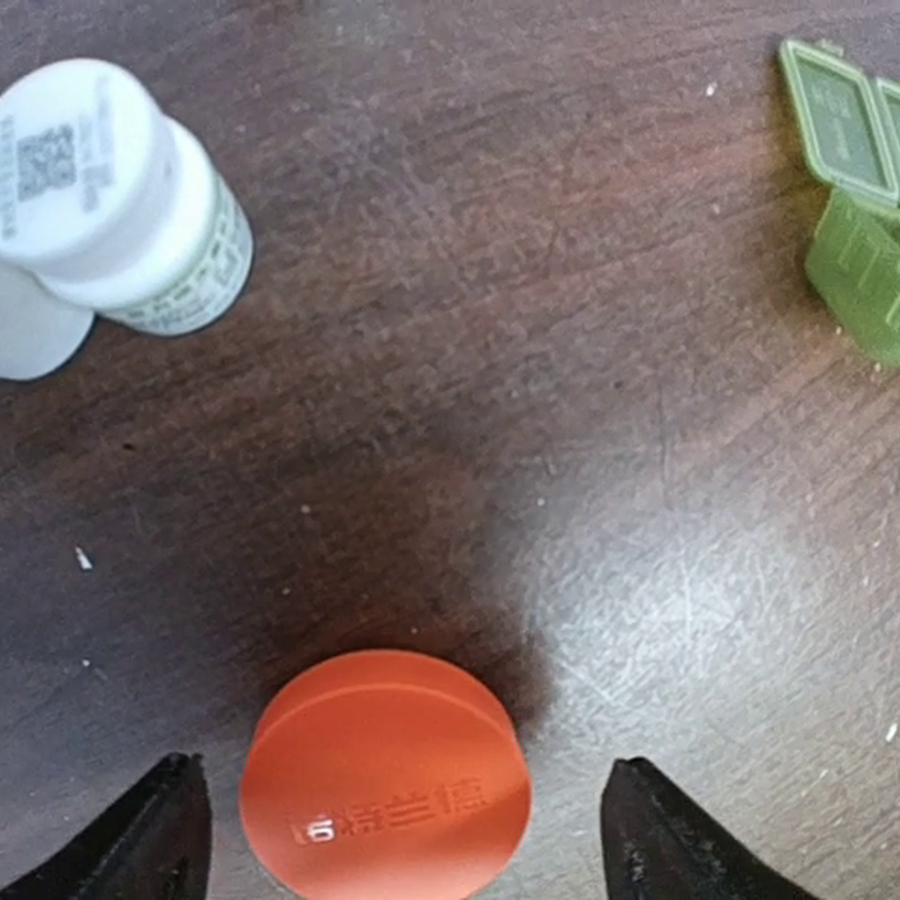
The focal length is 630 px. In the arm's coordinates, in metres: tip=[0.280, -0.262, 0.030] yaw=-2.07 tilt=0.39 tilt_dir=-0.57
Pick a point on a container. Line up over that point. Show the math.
Container: pixel (387, 792)
Where the gripper would land: (407, 788)
Offset right in the picture ≈ -0.003 m
Offset up in the picture ≈ -0.001 m
Picture right, in the arm's axes = (cos(yaw), sin(yaw)) = (cos(-2.07), sin(-2.07)) = (-0.479, -0.878)
Picture up, in the arm's axes = (-sin(yaw), cos(yaw)) = (0.878, -0.479)
Move = offset right × picture right + offset up × picture up = -0.003 × (-0.479, -0.878) + (-0.001) × (0.878, -0.479) = (0.001, 0.003) m
Target = tip + move = (0.280, -0.262) + (0.001, 0.003) = (0.281, -0.259) m
Distance to move = √(0.001² + 0.003²) = 0.003 m
Lined up before the move (within 0.02 m)? 0.003 < 0.02, so yes
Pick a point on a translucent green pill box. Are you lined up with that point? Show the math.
Translucent green pill box: pixel (895, 263)
Where the gripper would land: (407, 788)
Offset right in the picture ≈ 0.082 m
Offset up in the picture ≈ 0.088 m
Picture right, in the arm's axes = (cos(yaw), sin(yaw)) = (cos(-2.07), sin(-2.07)) = (-0.479, -0.878)
Picture up, in the arm's axes = (-sin(yaw), cos(yaw)) = (0.878, -0.479)
Move = offset right × picture right + offset up × picture up = 0.082 × (-0.479, -0.878) + 0.088 × (0.878, -0.479) = (0.038, -0.114) m
Target = tip + move = (0.280, -0.262) + (0.038, -0.114) = (0.318, -0.376) m
Distance to move = √(0.038² + (-0.114)²) = 0.120 m
Lined up (within 0.02 m)? 0.120 ≥ 0.02, so no
